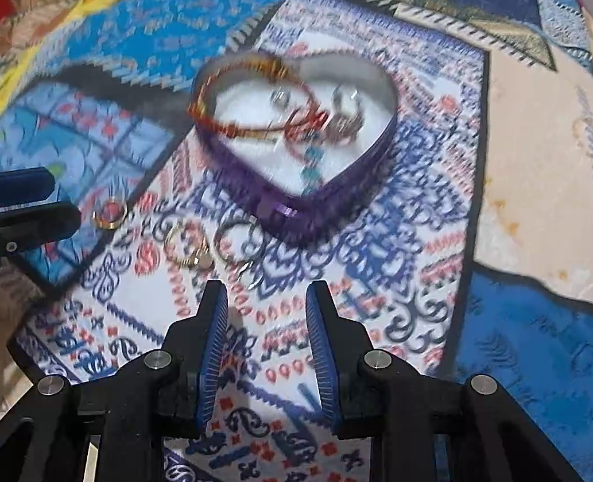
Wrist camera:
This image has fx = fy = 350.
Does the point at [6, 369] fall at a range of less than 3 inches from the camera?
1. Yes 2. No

2

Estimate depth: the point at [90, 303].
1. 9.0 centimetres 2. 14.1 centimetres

2

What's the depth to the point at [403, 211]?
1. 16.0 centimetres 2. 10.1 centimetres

1

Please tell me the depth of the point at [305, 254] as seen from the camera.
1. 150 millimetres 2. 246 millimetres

1

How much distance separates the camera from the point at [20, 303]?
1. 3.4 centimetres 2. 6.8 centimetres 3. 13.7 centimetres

3

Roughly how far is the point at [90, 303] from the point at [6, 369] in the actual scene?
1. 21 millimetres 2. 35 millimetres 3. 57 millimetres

3

